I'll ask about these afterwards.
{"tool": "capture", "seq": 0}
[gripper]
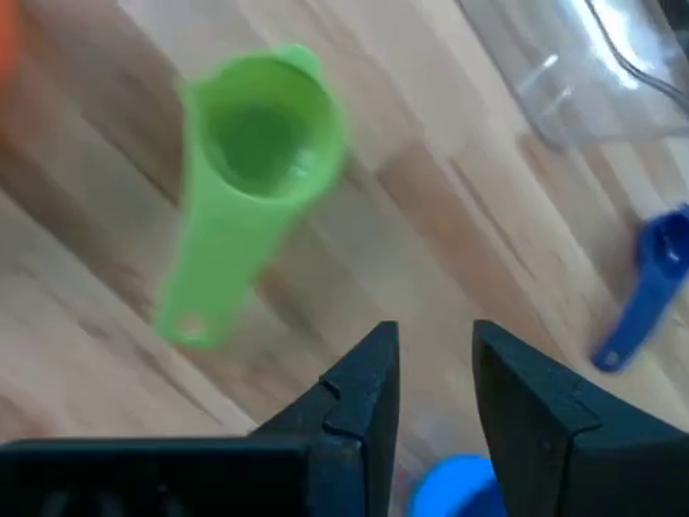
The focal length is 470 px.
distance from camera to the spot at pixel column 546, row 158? 29.8 cm
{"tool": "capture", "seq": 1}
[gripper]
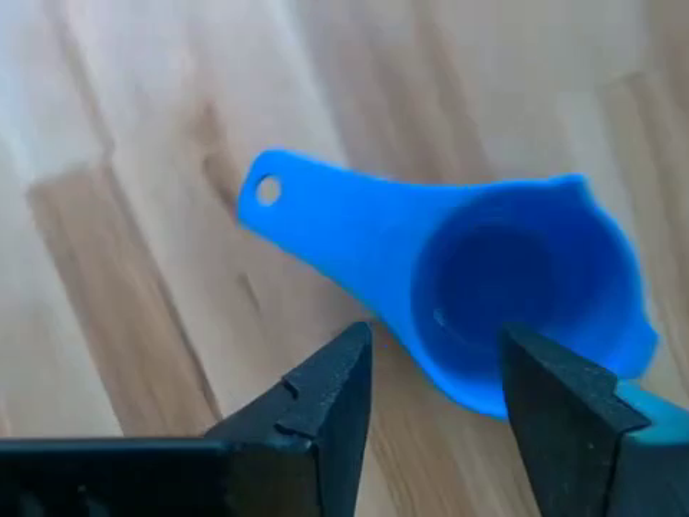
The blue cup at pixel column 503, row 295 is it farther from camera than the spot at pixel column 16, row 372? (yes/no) No
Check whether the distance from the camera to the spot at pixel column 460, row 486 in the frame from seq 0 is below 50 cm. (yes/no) Yes
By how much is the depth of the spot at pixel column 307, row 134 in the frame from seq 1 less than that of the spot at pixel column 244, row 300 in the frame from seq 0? 4.1 cm
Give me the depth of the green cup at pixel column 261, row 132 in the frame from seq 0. 23.4 cm
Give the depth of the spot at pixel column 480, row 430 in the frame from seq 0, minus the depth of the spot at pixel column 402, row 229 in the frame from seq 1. 13.6 cm
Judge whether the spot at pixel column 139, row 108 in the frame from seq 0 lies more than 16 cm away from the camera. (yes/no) Yes
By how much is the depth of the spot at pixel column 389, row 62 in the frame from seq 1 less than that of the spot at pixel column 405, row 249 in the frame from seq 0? 7.6 cm
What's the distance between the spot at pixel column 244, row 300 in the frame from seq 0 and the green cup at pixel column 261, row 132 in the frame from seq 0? 8.3 cm
